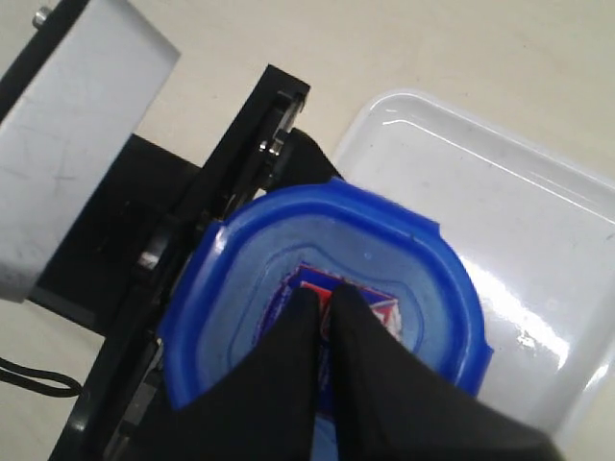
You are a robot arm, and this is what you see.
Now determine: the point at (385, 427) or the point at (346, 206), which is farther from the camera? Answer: the point at (346, 206)
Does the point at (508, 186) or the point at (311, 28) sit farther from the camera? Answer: the point at (311, 28)
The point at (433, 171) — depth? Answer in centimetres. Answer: roughly 30.6 centimeters
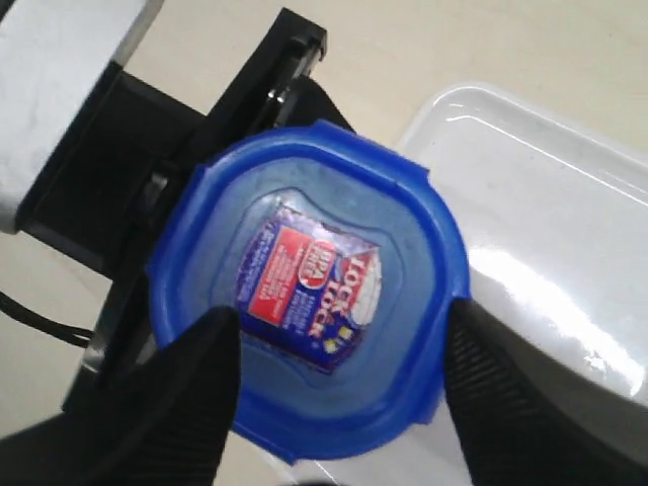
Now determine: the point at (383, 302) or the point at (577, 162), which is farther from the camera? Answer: the point at (577, 162)
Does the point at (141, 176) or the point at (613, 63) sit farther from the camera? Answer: the point at (613, 63)
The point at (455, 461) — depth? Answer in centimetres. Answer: roughly 27.5 centimeters
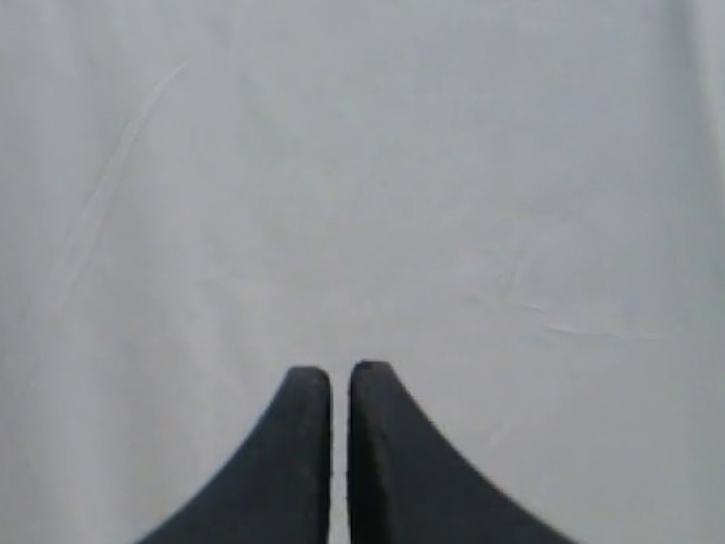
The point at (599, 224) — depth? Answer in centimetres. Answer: roughly 76.5 centimeters
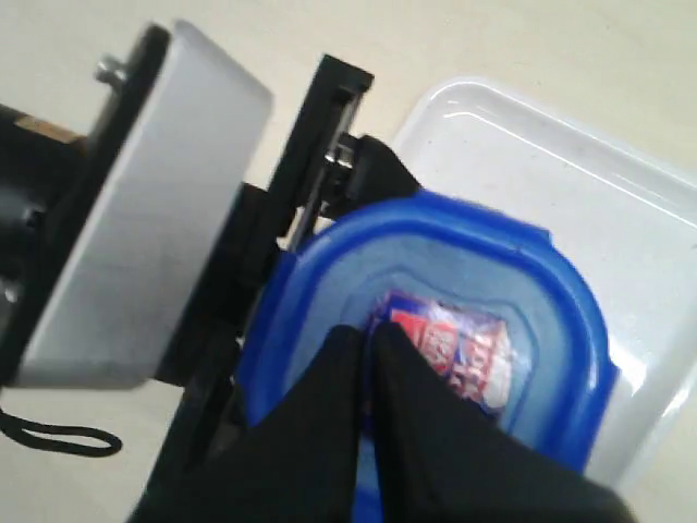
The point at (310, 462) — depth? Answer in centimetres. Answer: roughly 6.4 centimeters
